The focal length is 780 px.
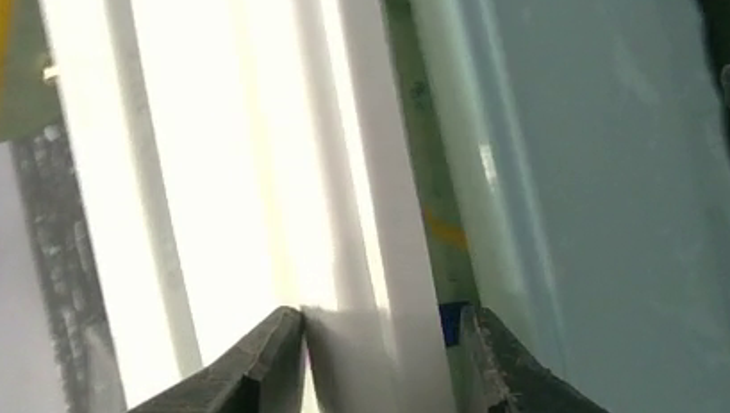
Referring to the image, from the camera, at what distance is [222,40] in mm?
172

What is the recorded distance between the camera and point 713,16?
257 mm

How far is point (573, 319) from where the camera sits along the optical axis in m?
0.18

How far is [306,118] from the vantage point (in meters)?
0.14

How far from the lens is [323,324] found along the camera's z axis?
14.1 centimetres

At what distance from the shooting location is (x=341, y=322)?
0.451 ft

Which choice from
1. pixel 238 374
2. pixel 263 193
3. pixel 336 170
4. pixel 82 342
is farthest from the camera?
pixel 82 342

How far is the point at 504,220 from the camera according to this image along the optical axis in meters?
0.17

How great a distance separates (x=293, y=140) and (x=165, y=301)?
143mm

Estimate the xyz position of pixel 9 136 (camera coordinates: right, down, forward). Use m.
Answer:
(-0.305, -0.059, 0.689)

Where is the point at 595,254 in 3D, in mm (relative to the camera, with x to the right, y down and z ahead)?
(56, 12, 185)

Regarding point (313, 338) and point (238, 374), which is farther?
point (313, 338)

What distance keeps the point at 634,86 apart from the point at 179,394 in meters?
0.15

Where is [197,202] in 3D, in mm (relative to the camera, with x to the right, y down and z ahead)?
(-44, -1, 209)

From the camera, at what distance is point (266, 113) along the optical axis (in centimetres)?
15.4

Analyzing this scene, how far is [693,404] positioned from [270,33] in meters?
0.15

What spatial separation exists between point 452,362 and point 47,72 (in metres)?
0.57

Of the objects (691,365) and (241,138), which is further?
(691,365)

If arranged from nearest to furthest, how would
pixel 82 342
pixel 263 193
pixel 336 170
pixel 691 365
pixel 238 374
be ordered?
1. pixel 238 374
2. pixel 336 170
3. pixel 263 193
4. pixel 691 365
5. pixel 82 342

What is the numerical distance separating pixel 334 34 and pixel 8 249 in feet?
3.39

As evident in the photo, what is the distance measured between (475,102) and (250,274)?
0.209 ft

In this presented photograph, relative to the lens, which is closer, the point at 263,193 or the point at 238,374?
the point at 238,374

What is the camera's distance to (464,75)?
168 mm
